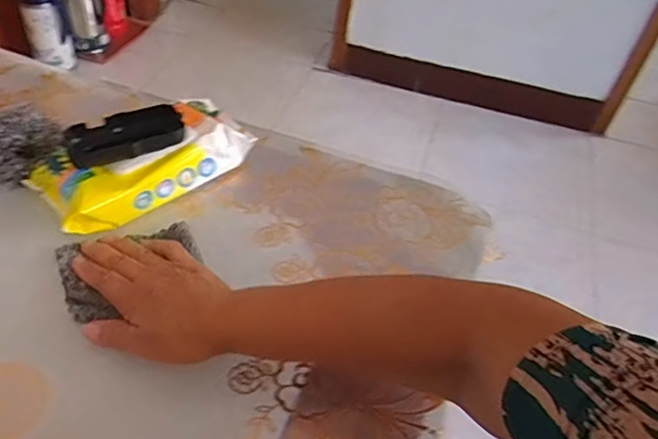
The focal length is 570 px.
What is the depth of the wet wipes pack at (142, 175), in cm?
57.9
